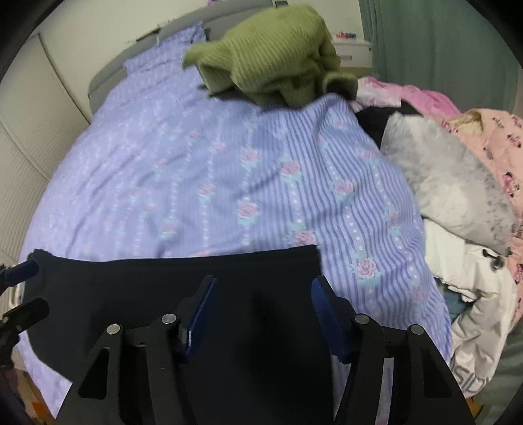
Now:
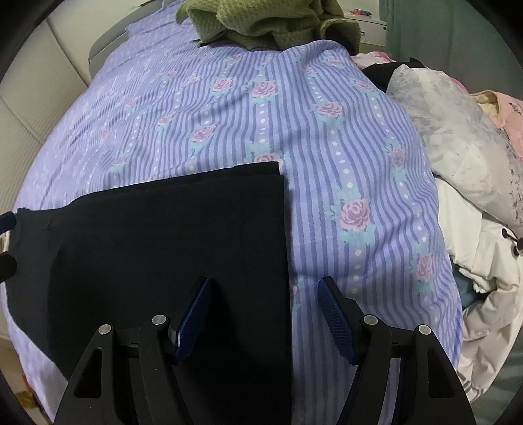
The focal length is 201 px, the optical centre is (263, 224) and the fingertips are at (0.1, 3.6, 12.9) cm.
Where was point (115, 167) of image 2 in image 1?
[165, 235]
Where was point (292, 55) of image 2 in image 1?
[306, 124]
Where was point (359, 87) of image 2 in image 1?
[363, 158]
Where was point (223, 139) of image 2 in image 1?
[268, 218]
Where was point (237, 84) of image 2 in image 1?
[264, 158]
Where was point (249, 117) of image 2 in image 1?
[283, 197]
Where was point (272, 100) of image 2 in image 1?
[299, 181]
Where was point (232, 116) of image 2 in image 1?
[268, 194]
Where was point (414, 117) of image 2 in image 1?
[407, 168]
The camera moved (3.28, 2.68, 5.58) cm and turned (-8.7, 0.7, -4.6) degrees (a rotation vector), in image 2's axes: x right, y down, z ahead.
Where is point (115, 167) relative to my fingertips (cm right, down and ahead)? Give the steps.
Same point in image 1: (165, 235)
Lens distortion: too large to triangulate
Depth by eye ~ 16.0 cm
Right of the camera ~ -15.3 cm
Down from the camera ~ -6.0 cm
Offset = (right, down, depth) - fingertips = (-15.3, -6.0, 16.0) - (0.1, 3.6, 12.9) = (-15.4, -9.6, 3.1) cm
Between the fingers? no
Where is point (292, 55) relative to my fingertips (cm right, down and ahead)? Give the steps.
Same point in image 1: (306, 124)
Lens distortion: too large to triangulate
Depth by eye ~ 17.1 cm
Right of the camera ~ 3.4 cm
Down from the camera ~ -19.9 cm
Offset = (right, down, depth) - fingertips = (3.4, -19.9, 17.1) - (0.1, 3.6, 12.9) = (3.3, -23.5, 4.2) cm
Between the fingers? no
